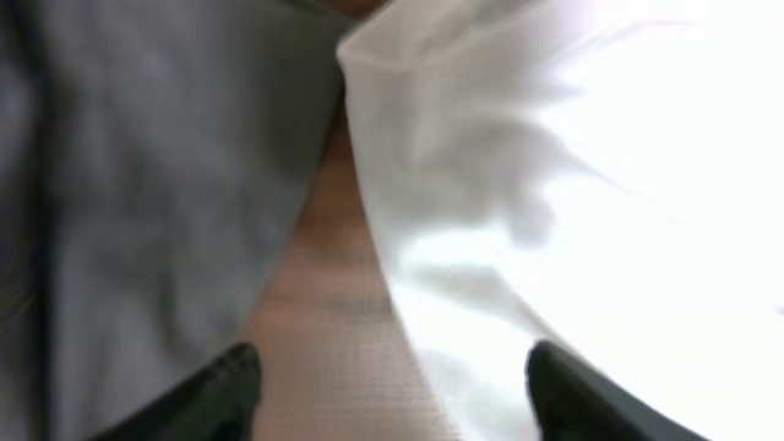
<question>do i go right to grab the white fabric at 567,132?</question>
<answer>yes</answer>
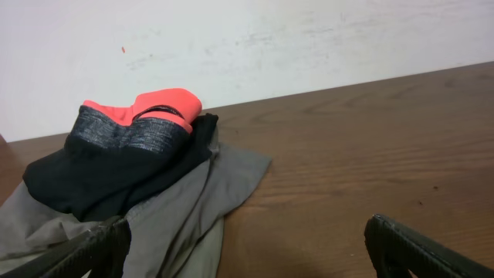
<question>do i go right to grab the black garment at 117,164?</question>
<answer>no</answer>
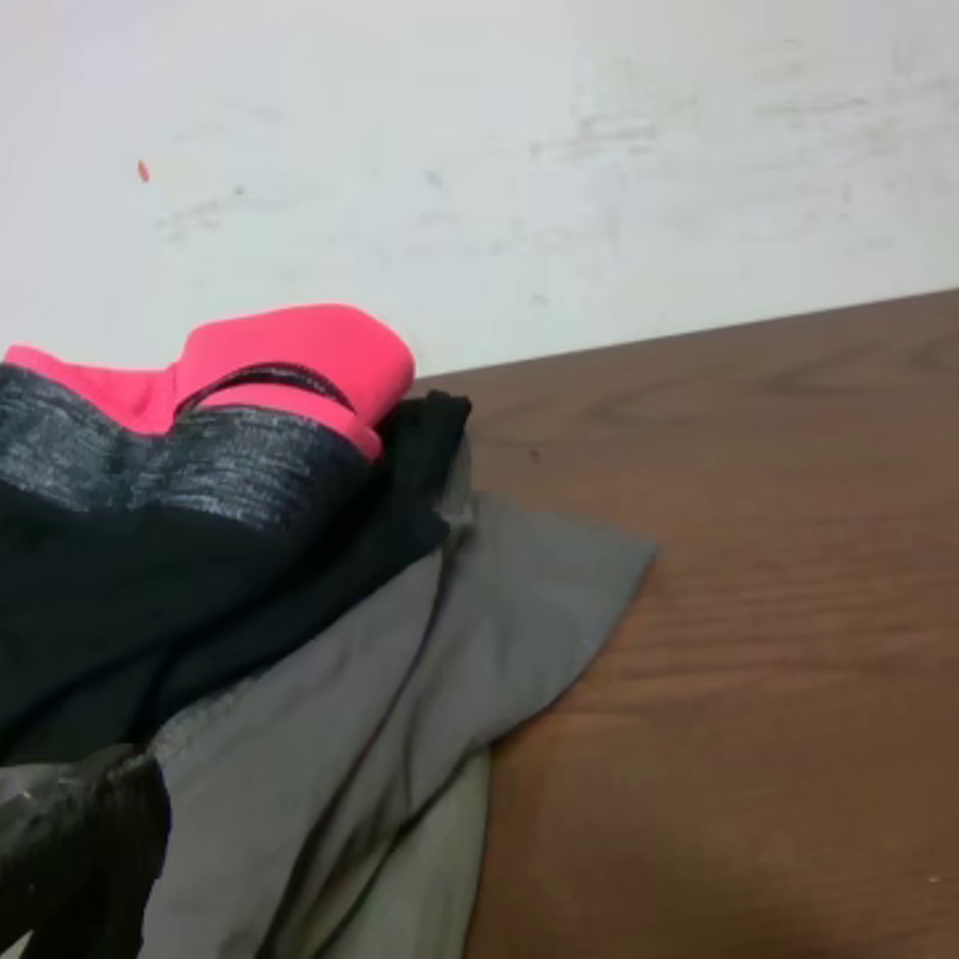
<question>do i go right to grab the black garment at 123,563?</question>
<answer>no</answer>
